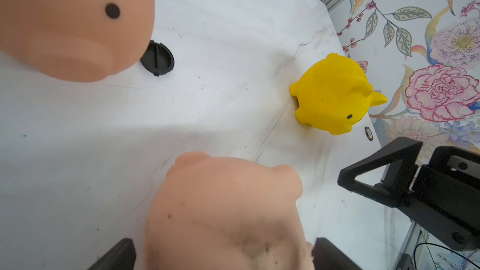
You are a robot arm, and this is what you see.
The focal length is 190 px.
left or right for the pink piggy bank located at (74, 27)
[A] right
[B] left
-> B
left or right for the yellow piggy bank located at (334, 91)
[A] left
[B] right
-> B
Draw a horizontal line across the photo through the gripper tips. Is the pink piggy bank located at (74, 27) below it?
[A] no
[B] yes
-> A
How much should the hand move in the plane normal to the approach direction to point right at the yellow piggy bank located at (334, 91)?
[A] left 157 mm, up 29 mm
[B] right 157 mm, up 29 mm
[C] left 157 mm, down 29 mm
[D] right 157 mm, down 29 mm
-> B
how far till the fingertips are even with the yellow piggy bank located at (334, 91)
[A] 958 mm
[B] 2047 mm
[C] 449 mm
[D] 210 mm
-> D
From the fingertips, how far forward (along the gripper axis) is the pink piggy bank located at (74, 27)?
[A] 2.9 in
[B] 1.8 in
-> B
